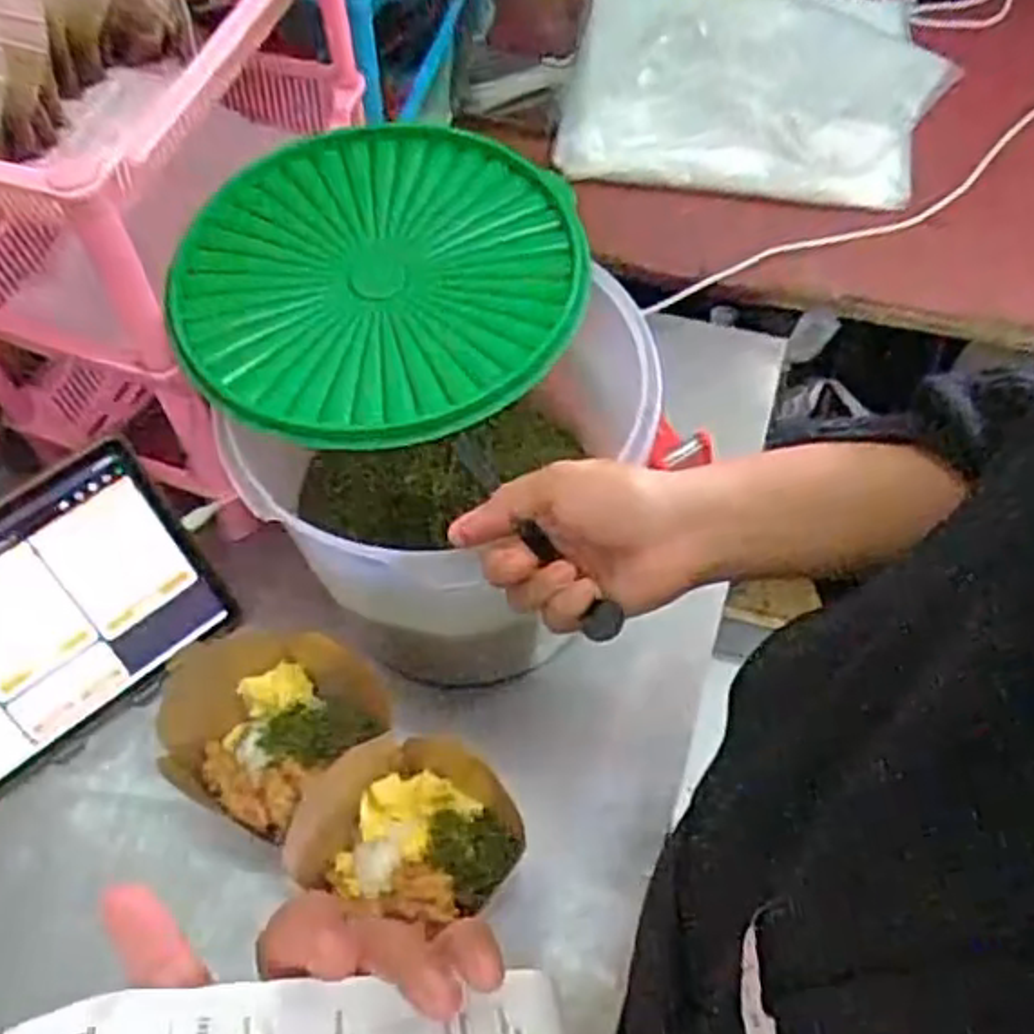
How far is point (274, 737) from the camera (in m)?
0.637
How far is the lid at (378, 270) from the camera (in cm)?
60.5
